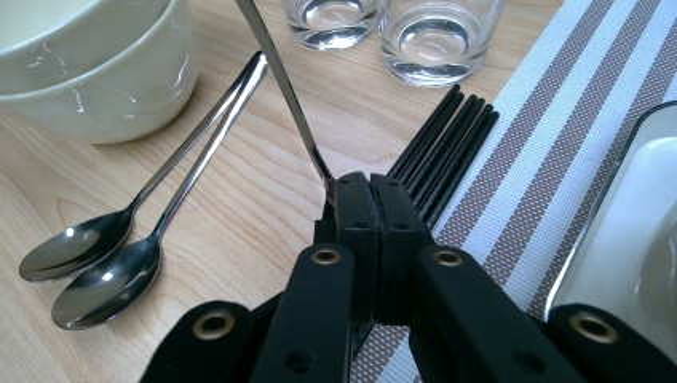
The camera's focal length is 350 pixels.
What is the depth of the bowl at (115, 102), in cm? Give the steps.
Physical span ≈ 9.0 cm
Edges: (44, 131), (195, 48)
Apparent span = √((195 − 44)² + (131 − 48)²) = 172 px
Depth = focal length × physical span ÷ apparent span = 350 × 9.0 ÷ 172 = 18.3 cm
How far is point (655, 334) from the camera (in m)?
0.13
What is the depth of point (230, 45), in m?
0.25
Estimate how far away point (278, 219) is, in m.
0.18
